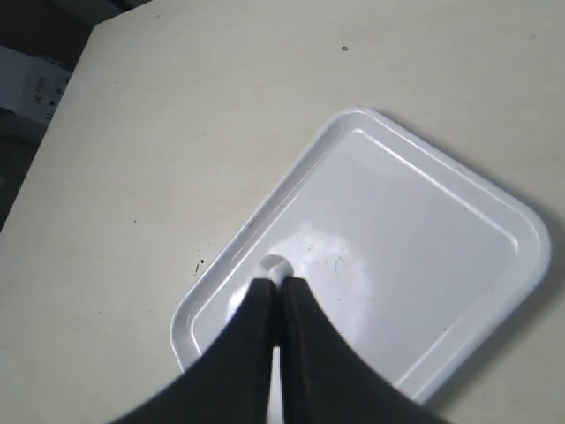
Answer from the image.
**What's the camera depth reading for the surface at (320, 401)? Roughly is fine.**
About 64mm

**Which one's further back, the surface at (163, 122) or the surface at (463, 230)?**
The surface at (163, 122)

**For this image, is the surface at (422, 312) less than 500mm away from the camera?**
Yes

